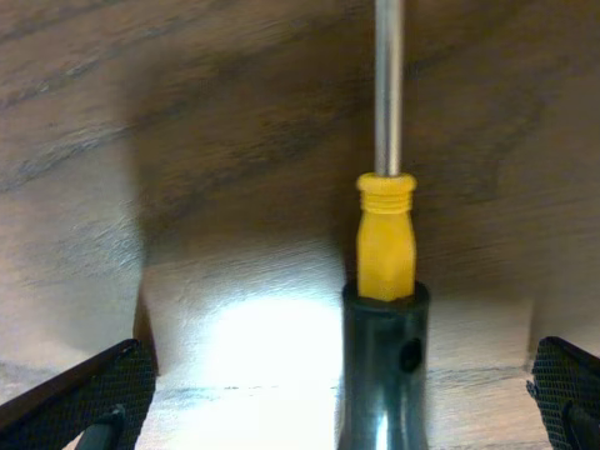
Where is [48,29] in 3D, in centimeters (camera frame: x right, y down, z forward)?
(-4.6, -3.6, 7.8)

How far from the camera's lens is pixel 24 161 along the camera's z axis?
8.6 centimetres

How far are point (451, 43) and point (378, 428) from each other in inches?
3.07

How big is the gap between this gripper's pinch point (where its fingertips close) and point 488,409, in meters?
0.043

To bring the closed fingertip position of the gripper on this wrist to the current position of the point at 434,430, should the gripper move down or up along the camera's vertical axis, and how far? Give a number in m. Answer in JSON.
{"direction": "down", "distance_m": 0.019}

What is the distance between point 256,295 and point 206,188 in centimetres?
2.6

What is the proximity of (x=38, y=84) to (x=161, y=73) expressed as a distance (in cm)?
2.4

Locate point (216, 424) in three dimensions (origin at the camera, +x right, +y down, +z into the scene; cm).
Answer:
(-2.1, 5.1, 10.5)

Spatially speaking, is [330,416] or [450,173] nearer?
[450,173]

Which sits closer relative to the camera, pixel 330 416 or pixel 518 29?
pixel 518 29

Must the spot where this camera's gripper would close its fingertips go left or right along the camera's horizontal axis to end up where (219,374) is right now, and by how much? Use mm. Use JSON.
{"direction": "left", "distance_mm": 28}

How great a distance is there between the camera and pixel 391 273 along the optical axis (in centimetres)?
7.5

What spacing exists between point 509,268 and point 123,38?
0.092 m

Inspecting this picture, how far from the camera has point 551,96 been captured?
76 millimetres

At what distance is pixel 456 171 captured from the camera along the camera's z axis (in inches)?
3.22

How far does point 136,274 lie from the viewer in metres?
0.093

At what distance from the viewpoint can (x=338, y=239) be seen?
0.288ft

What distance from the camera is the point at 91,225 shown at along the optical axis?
9.0 centimetres

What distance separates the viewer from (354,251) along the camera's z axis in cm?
8.8

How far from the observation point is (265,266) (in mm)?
91

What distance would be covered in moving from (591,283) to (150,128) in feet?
0.336

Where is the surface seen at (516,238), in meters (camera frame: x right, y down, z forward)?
(0.048, 0.003, 0.085)

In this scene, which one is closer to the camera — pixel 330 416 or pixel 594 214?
pixel 594 214

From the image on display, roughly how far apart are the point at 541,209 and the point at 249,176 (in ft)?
0.206

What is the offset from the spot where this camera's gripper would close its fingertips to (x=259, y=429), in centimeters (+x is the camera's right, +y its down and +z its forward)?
(-1.8, 1.8, 1.1)
